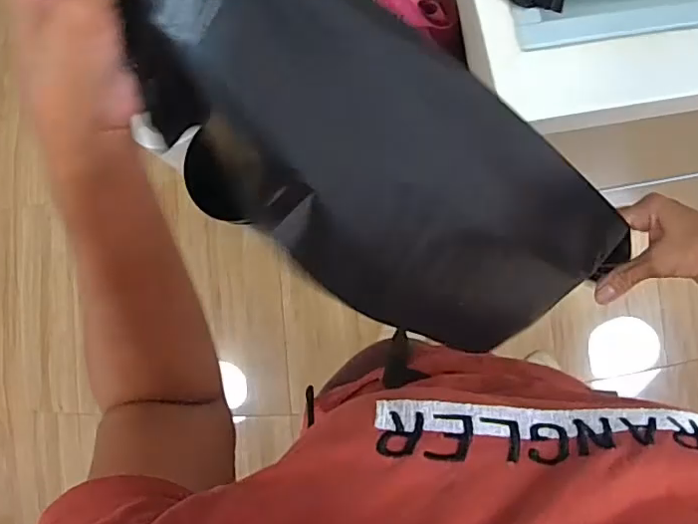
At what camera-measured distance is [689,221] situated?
40.8 cm

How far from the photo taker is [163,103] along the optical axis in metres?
0.261

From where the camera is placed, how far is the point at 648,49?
1.479 ft

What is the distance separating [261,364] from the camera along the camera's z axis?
1.460 m

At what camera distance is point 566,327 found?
4.166ft

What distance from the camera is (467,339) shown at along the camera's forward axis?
1.340 feet

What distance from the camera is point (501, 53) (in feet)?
1.619

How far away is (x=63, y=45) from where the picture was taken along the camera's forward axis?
209mm

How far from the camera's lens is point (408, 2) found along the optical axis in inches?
39.27
